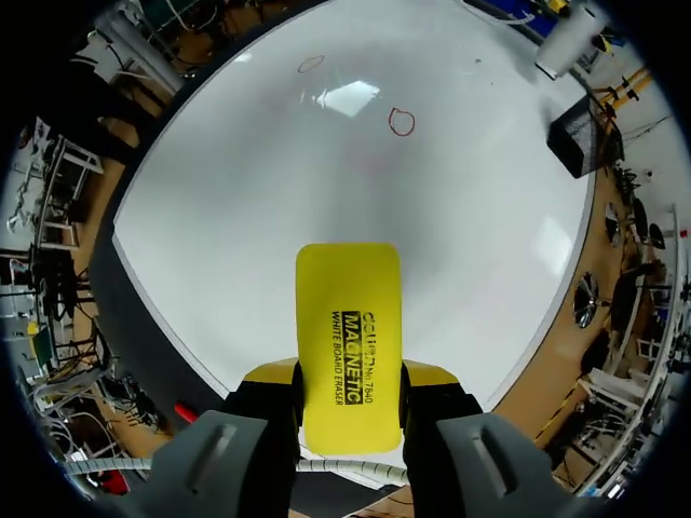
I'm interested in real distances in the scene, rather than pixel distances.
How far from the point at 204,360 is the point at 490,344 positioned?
0.304m

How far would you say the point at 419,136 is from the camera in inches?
7.66

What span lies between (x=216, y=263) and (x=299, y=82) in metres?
0.232

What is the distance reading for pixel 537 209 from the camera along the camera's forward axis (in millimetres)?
184

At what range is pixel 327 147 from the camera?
20.0 centimetres

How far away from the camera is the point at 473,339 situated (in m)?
0.185

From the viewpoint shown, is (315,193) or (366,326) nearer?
(366,326)

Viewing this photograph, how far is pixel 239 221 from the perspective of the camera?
203mm

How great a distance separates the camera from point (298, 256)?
9.7 centimetres

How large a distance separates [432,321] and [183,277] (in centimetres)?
26.4

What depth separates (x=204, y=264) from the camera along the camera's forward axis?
0.204 m

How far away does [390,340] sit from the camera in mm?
91

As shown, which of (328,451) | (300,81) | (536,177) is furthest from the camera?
(300,81)

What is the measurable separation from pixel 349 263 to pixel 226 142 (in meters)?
0.230

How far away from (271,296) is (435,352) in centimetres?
15.8

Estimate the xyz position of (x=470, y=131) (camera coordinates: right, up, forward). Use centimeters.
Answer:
(12.9, 14.4, 19.1)

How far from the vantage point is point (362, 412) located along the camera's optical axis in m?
0.083

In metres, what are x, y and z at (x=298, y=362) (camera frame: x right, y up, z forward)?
(-0.023, -0.043, 0.092)

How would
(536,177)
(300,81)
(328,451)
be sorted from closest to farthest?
(328,451) < (536,177) < (300,81)

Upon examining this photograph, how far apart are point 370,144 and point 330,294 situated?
0.547ft

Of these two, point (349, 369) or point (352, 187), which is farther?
point (352, 187)

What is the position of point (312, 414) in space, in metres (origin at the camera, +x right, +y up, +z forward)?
(-0.017, -0.066, 0.083)
